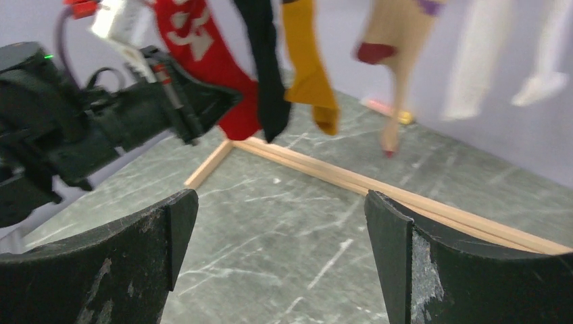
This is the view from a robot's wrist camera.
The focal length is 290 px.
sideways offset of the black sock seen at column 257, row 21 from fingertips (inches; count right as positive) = -1.1
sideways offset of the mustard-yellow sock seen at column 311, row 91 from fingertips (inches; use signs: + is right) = 1.0
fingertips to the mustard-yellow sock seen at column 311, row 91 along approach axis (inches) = 7.3
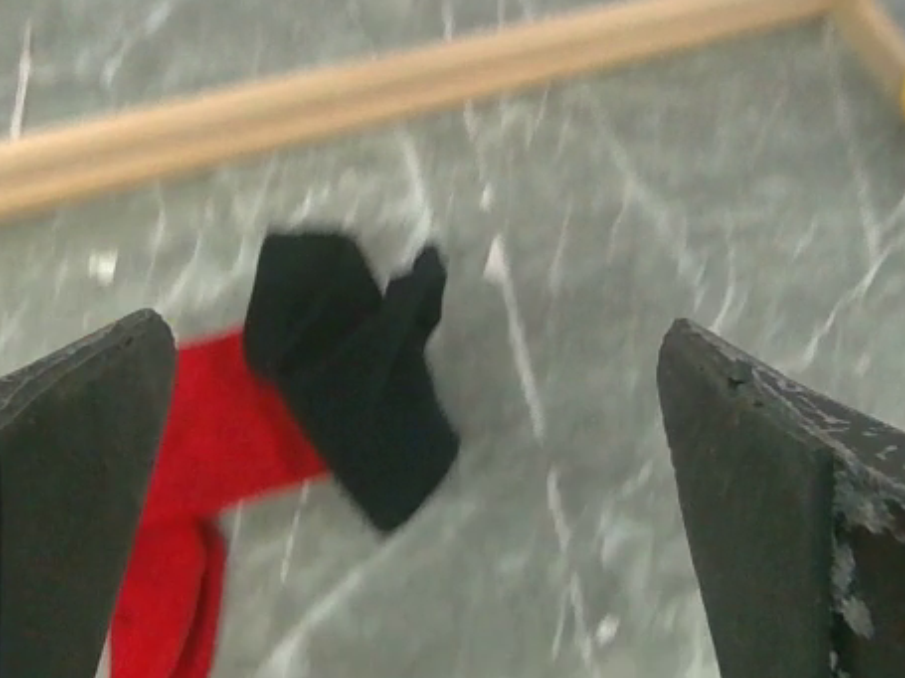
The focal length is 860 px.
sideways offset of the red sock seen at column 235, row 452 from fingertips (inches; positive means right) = -3.0
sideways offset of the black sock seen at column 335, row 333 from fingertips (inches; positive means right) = -1.4
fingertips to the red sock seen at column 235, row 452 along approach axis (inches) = 2.3
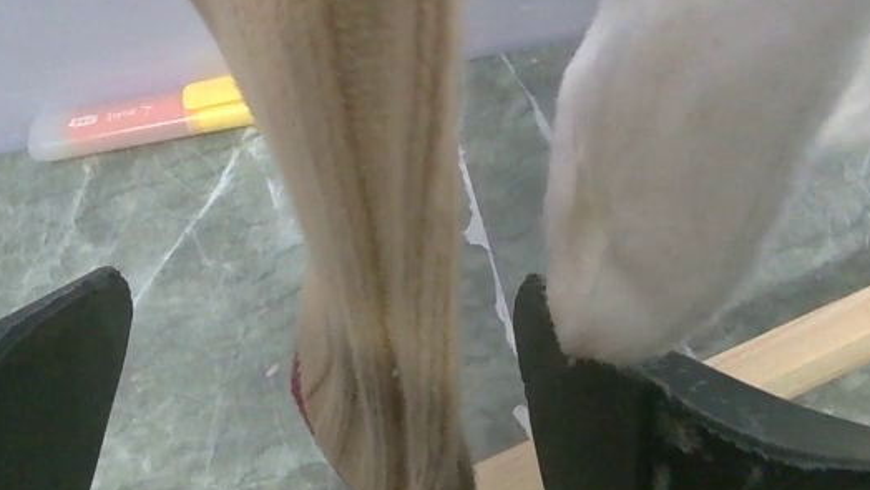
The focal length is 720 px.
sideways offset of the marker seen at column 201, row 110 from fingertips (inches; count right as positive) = -2.3
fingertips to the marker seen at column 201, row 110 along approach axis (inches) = 5.8
